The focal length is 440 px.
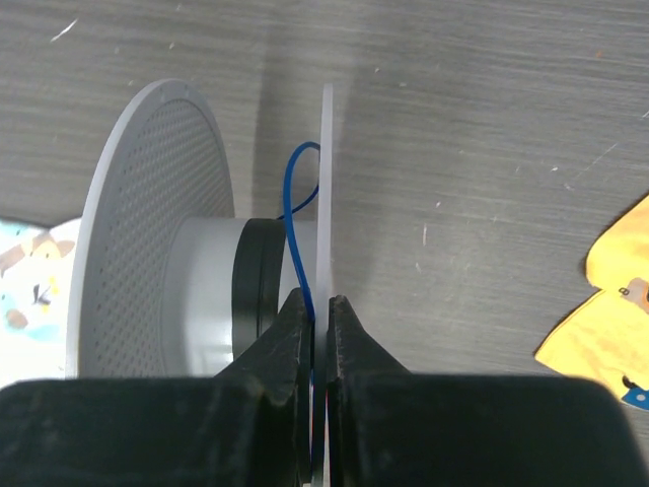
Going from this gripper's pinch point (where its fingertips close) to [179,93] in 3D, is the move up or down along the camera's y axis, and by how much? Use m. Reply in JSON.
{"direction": "up", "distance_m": 0.078}

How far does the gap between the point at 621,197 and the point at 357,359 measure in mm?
319

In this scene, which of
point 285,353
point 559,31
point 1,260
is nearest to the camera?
point 285,353

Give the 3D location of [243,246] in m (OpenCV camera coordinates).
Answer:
(-0.033, 0.001, 0.179)

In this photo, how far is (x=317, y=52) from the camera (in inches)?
12.51

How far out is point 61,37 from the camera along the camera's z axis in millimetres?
332

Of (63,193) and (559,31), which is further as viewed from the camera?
(63,193)

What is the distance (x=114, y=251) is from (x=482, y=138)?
0.893ft

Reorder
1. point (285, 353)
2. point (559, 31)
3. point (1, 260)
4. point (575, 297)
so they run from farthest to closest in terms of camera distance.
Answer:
point (1, 260)
point (575, 297)
point (559, 31)
point (285, 353)

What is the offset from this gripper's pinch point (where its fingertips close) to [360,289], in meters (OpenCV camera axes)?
(0.030, 0.017, 0.202)

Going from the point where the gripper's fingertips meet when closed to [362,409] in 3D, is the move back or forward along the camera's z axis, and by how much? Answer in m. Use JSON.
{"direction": "back", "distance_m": 0.115}

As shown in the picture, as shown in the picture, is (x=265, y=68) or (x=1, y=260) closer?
(x=265, y=68)

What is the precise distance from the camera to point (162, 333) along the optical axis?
0.523 ft

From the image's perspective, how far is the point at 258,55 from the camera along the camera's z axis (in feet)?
1.057

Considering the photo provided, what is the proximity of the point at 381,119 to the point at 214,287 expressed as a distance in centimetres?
20.7

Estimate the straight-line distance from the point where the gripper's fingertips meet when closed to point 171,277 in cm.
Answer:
5.9

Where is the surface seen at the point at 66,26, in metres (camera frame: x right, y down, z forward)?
(-0.193, -0.162, 0.330)

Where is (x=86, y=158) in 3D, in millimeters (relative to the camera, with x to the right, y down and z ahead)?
(-188, -67, 349)

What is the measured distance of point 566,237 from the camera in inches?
12.92

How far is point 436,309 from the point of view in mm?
349

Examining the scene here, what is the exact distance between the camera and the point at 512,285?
33.9 cm

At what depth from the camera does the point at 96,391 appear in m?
0.034

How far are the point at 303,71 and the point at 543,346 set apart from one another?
0.282m

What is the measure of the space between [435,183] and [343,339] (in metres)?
0.253

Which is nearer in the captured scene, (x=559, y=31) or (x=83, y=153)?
(x=559, y=31)

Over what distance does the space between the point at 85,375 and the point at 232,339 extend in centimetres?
6.1

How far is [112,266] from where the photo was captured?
12.7 cm
